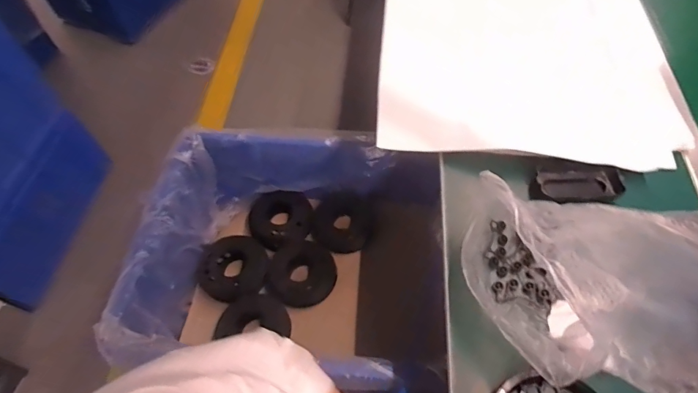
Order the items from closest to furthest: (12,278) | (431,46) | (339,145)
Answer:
1. (431,46)
2. (339,145)
3. (12,278)

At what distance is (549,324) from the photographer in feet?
1.468

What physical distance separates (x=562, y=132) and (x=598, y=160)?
0.068m

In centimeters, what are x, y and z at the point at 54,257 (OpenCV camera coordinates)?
(-79.4, 16.5, 123.2)

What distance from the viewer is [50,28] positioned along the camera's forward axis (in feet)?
5.820

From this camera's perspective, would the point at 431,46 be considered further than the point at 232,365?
Yes

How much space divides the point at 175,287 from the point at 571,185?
0.655m

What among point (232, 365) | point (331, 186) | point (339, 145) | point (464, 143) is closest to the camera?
point (232, 365)

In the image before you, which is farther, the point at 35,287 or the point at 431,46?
the point at 35,287

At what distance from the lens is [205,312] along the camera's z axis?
833mm

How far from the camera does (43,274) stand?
120.4 centimetres

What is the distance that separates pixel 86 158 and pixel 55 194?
0.410 ft

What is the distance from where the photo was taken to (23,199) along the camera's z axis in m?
1.095

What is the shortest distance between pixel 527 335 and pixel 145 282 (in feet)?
1.857

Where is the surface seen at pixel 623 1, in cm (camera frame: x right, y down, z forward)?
(53.1, -37.7, 77.8)

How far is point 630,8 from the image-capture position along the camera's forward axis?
770mm

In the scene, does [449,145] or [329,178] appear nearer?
[449,145]

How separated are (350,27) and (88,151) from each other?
116.6 centimetres

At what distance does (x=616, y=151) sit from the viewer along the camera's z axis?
0.557m

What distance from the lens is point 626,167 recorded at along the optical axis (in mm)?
541

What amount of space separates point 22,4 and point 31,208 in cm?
69.0

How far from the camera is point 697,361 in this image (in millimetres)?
388

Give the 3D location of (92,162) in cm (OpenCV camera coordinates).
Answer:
(-72.3, -9.6, 127.9)
